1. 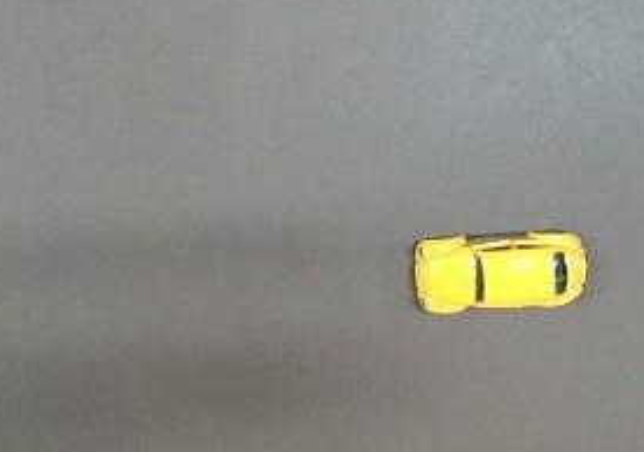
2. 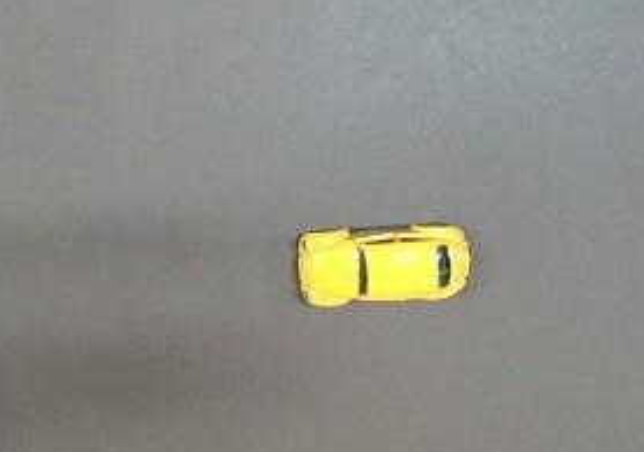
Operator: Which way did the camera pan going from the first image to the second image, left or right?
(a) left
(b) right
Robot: b
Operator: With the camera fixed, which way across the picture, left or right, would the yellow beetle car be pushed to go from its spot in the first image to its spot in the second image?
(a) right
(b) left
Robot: b
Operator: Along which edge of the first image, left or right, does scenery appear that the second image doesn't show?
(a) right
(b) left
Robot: b
